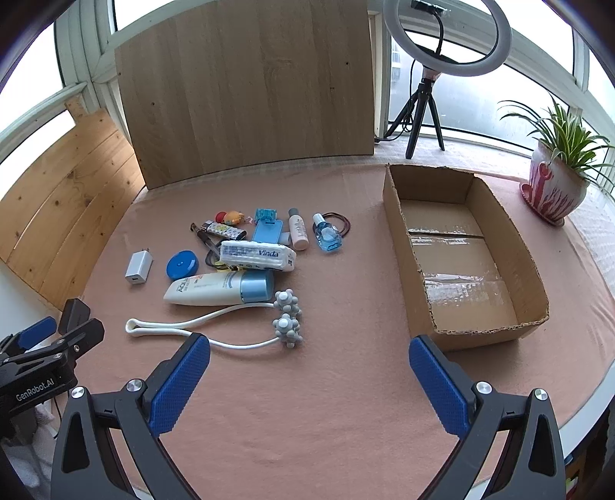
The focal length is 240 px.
What distance is the surface at <265, 272> from the camera at?
(a) 0.153 m
(b) 0.256 m
(b)
What distance is the surface at <319, 469> from the camera at?
(a) 0.051 m
(b) 0.155 m
(c) 0.089 m
(d) 0.271 m
(b)
What distance is the surface at <305, 181> from the camera at?
(a) 0.407 m
(b) 0.252 m
(a)
What distance is the surface at <133, 237> from the camera at?
(a) 0.578 m
(b) 0.369 m
(b)
What distance is the surface at <187, 439> from the camera at?
(a) 0.108 m
(b) 0.172 m
(b)
